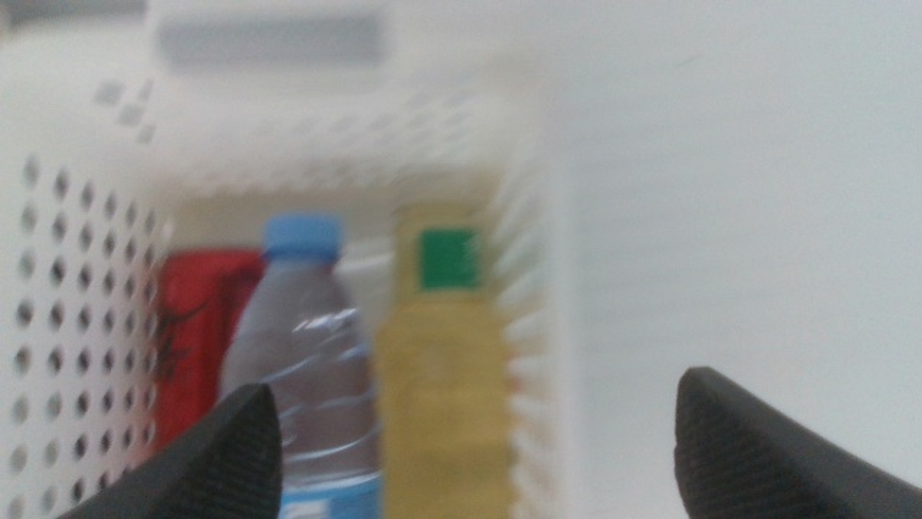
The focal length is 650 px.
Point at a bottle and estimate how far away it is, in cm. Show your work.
Location: (298, 351)
Edges: (222, 378), (369, 362)
Size in the image = √((369 - 222)² + (378 - 362)²) = 148 px
True size ≈ 5.2 cm
Depth = focal length × true size / size in the image = 650 × 5.2 / 148 = 22.8 cm
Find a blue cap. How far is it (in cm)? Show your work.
Location: (303, 235)
Edges: (264, 237), (340, 237)
Size in the image = 340 - 264 = 76 px
True size ≈ 2.8 cm
Depth = focal length × true size / size in the image = 650 × 2.8 / 76 = 23.9 cm
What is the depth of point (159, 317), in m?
0.300
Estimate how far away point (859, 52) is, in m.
0.353
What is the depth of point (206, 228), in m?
0.320
